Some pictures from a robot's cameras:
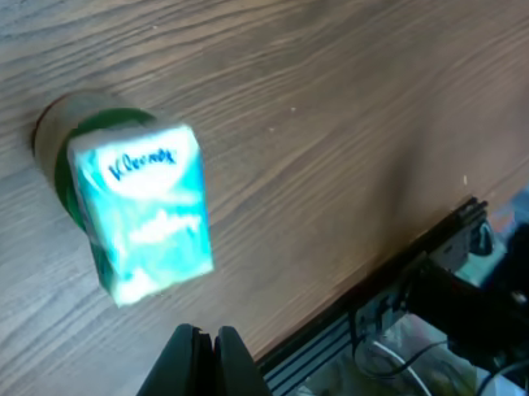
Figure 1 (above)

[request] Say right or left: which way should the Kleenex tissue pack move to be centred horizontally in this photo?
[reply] right
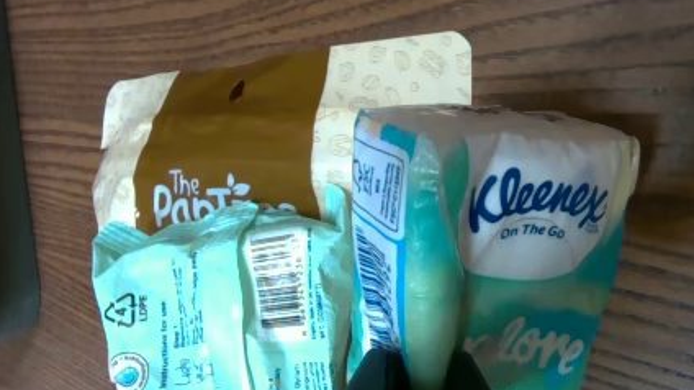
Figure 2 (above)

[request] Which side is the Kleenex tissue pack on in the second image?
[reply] right
